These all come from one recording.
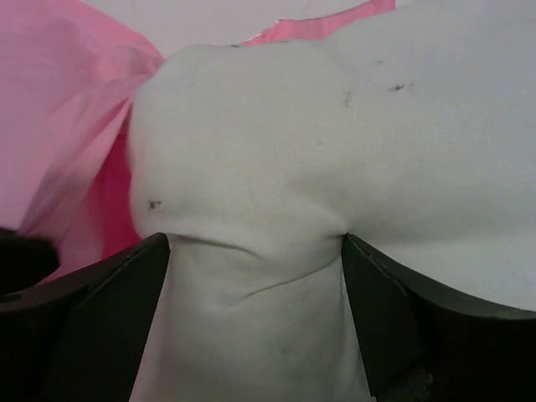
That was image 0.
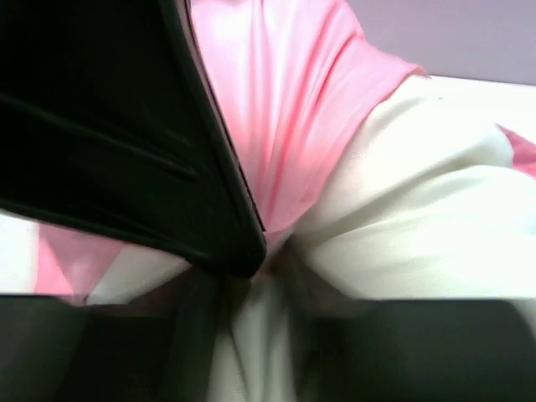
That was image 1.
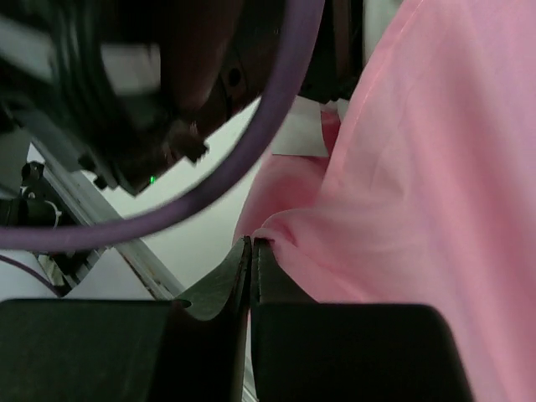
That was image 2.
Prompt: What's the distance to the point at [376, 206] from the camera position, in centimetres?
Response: 20.3

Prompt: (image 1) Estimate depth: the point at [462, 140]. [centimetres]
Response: 13.5

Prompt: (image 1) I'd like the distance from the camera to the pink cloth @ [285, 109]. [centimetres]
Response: 15.1

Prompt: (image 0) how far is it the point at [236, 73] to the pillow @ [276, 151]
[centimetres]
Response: 4.8

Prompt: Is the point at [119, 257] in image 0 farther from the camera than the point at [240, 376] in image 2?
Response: yes

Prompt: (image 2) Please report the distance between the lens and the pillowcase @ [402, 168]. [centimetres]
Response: 19.7

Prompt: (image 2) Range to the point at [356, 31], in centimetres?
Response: 16.9

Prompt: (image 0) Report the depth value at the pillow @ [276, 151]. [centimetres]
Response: 14.1

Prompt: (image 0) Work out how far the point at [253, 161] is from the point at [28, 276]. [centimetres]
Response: 11.0

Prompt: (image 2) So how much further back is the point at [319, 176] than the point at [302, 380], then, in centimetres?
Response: 17.1

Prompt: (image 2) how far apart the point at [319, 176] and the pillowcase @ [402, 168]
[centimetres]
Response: 5.0

